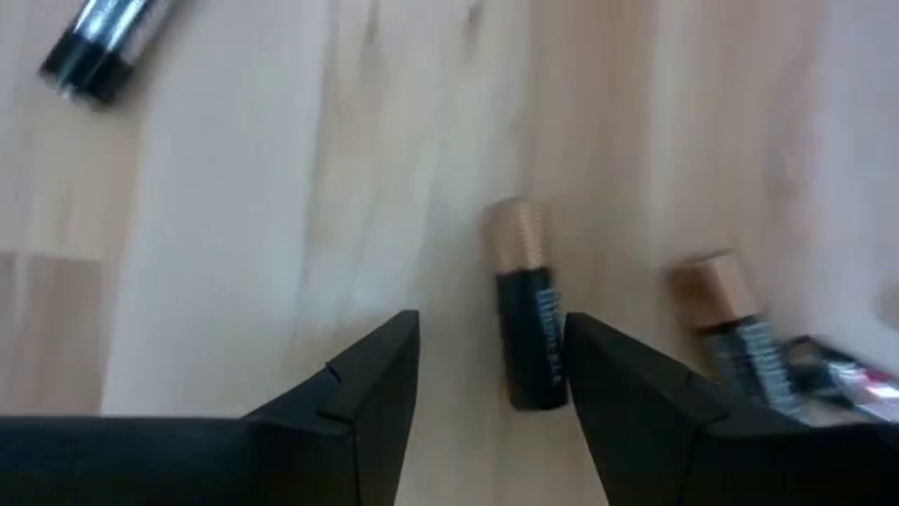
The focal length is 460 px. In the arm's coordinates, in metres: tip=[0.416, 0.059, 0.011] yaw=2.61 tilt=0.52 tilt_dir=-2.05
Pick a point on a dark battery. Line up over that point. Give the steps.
Dark battery: pixel (531, 326)
Where the gripper would land: (496, 337)
Gap right in the image: about 0.008 m
Gap up in the image: about 0.002 m
Image right, in the arm's axes = (cos(yaw), sin(yaw)) = (cos(2.61), sin(2.61)) = (-0.862, 0.507)
Image up, in the arm's axes = (-sin(yaw), cos(yaw)) = (-0.507, -0.862)
Move = gap right * image right + gap up * image up = 0.008 * (-0.862, 0.507) + 0.002 * (-0.507, -0.862) = (-0.008, 0.002) m
Target = tip + move = (0.416, 0.059) + (-0.008, 0.002) = (0.408, 0.061) m
Length of the move = sqrt((-0.008)^2 + 0.002^2) = 0.008 m
Already lined up (within 0.02 m)? 0.008 < 0.02, so yes
